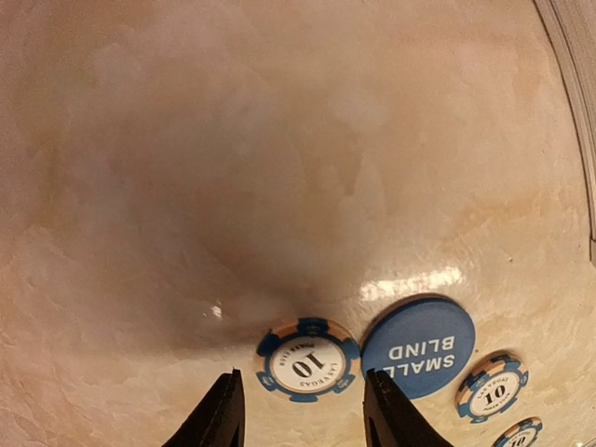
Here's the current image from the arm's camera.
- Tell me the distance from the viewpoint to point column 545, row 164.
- roughly 4.0 inches
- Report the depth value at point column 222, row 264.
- roughly 4.2 inches
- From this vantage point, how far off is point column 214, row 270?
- roughly 4.2 inches
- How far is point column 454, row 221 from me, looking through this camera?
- roughly 4.2 inches
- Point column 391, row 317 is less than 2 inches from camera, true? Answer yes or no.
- no
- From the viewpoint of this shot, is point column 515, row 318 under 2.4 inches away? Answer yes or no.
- no
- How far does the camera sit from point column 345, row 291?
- roughly 4.4 inches
